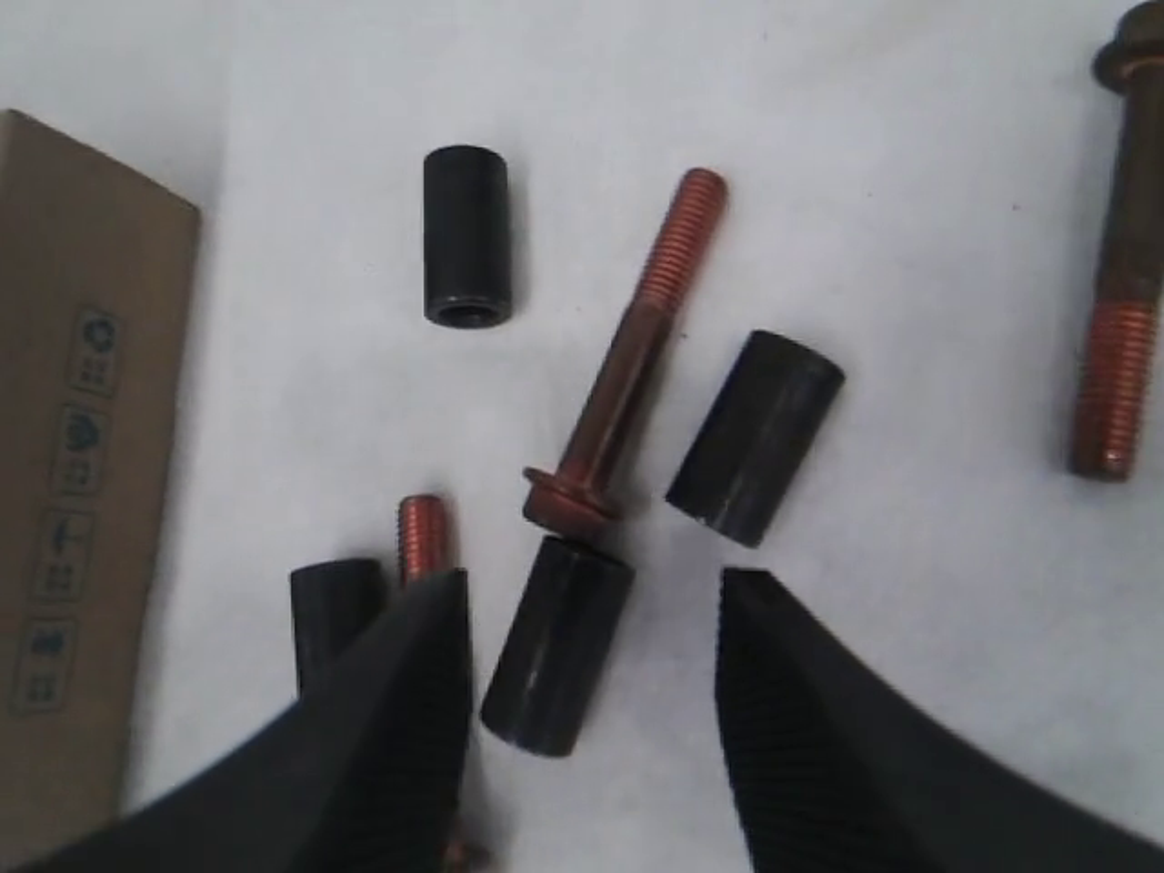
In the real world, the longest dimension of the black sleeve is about 3.5 cm.
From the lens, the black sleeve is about 15.1 cm away.
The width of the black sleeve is 1.7 cm.
